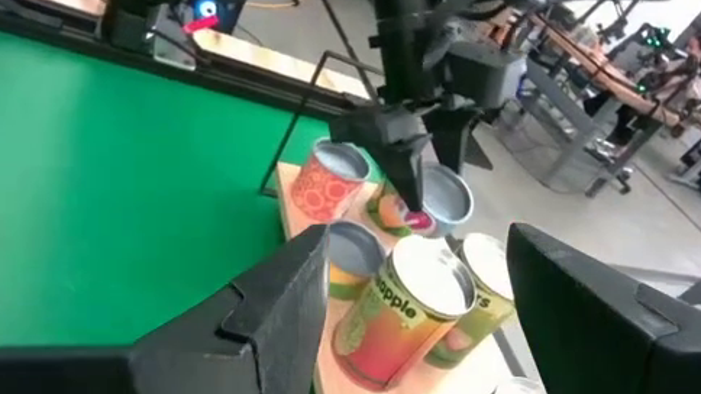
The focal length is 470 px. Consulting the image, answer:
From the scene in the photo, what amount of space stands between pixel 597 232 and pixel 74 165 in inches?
128.75

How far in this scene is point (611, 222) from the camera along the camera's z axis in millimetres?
3333

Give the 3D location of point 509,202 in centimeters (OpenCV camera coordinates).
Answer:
(97.5, 3.0, 284.1)

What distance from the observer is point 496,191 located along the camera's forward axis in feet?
9.397

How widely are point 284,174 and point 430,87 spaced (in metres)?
0.202

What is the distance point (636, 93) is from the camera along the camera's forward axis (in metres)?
3.031

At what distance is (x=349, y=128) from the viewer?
340 millimetres

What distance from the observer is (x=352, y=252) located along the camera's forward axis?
0.413 m

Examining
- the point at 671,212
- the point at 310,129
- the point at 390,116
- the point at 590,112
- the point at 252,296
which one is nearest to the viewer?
the point at 252,296

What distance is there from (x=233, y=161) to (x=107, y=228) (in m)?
0.172

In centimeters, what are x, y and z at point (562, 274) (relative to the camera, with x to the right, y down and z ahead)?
(3.7, 1.3, 7.9)

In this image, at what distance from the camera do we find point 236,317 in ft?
0.218

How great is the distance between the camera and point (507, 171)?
3.197 metres

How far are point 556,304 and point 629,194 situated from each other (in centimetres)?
456.1

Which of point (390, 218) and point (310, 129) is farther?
point (310, 129)

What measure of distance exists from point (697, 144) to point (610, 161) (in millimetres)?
2672

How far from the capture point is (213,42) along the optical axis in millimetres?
733

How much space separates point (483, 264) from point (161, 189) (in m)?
0.312

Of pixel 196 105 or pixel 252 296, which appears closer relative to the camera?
pixel 252 296

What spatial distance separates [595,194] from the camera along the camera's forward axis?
11.821 feet

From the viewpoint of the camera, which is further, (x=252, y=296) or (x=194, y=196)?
(x=194, y=196)

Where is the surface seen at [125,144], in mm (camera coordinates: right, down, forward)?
(-229, -55, 497)

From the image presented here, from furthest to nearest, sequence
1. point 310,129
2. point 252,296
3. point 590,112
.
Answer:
point 590,112 > point 310,129 > point 252,296
